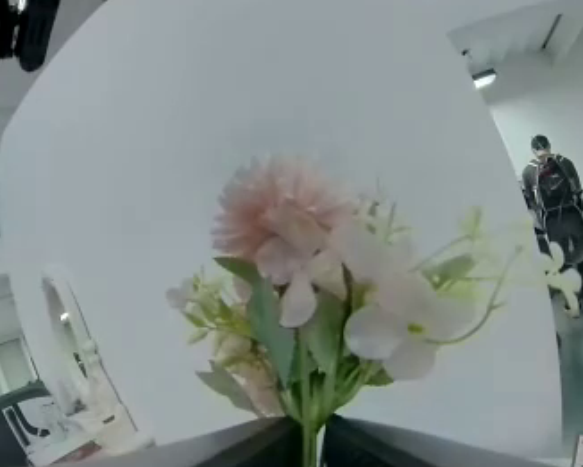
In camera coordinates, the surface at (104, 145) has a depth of 80.6 centimetres.
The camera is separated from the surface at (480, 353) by 32.3 centimetres.
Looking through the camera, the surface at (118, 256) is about 78.3 centimetres away.
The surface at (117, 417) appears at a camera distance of 85.9 centimetres.
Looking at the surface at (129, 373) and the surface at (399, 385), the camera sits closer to the surface at (399, 385).
